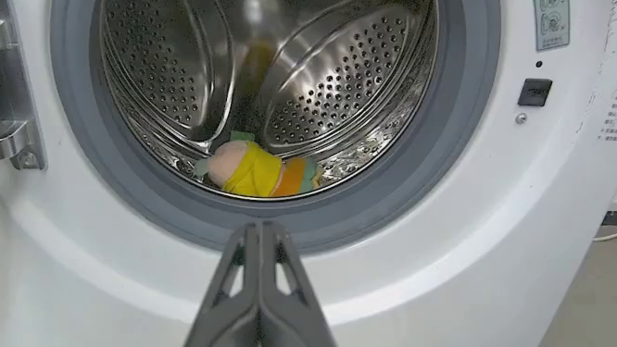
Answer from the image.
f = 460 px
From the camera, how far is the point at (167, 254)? 421 mm.
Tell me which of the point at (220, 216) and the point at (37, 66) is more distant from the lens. The point at (220, 216).
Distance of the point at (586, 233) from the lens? 433 mm.
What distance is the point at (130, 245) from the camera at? 412 mm.
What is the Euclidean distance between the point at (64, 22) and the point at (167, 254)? 217 mm.
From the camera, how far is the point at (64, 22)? 318 mm.
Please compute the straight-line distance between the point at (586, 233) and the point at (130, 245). 425 mm.
